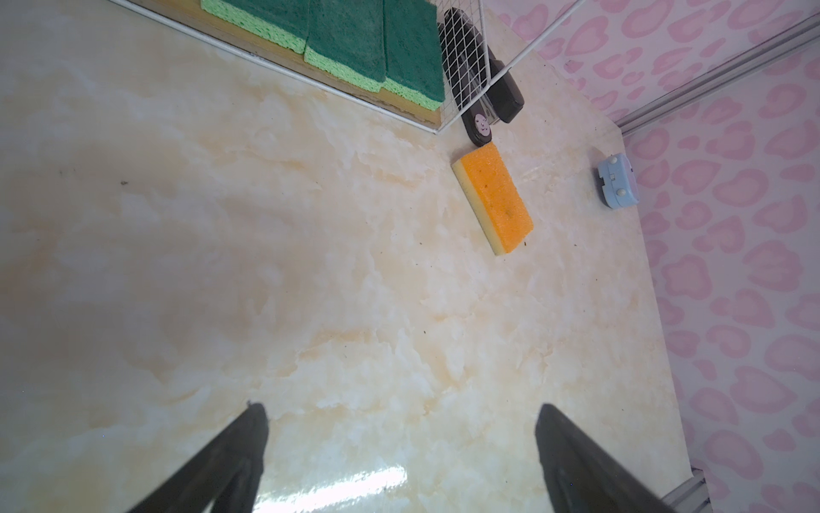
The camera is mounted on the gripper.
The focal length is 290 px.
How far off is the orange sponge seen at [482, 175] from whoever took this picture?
around 0.330 m
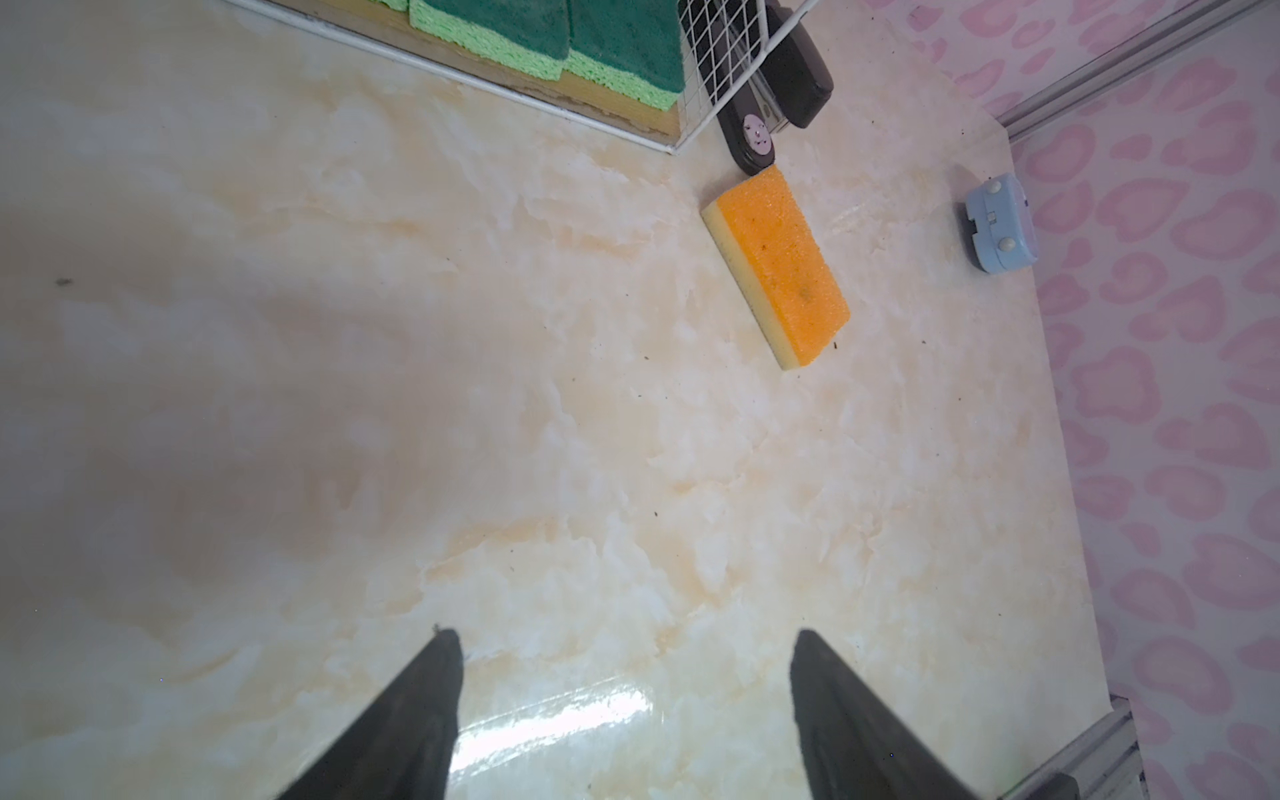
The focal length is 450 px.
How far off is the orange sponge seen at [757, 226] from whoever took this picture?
around 0.289 m
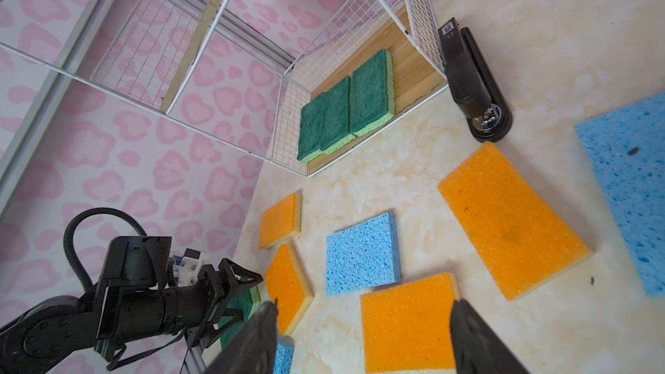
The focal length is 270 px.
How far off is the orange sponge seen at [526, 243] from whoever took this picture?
around 0.215 m
